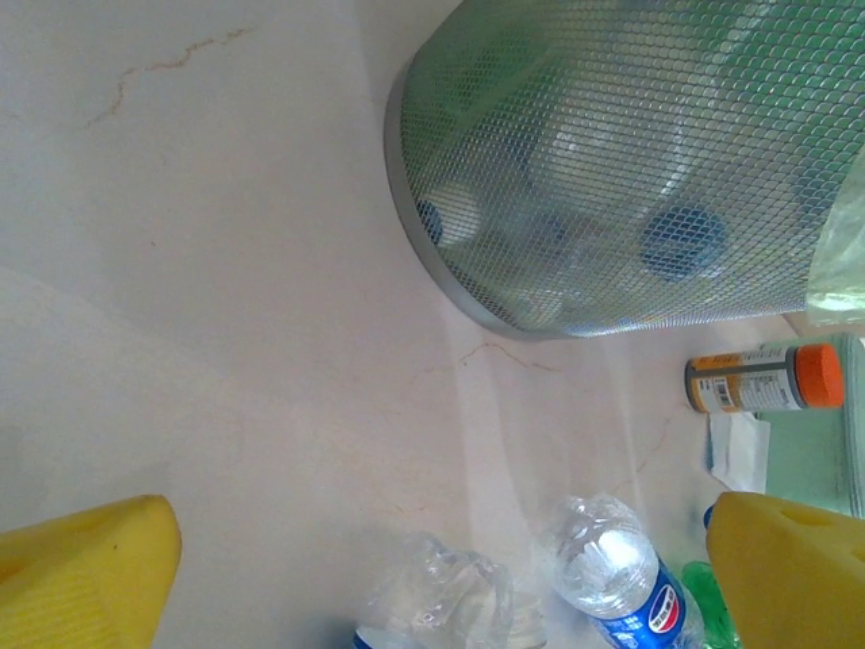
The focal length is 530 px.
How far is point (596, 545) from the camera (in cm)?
29.2
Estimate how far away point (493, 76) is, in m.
0.231
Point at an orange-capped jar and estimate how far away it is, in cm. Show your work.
Location: (800, 377)
Endpoints: (762, 349), (766, 410)
Size in the image = √((766 - 762)² + (410 - 349)²) = 61 px
Actual size ≈ 5.1 cm
Depth = focal length × actual size / size in the image = 530 × 5.1 / 61 = 44.3 cm
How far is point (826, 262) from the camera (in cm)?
18.1
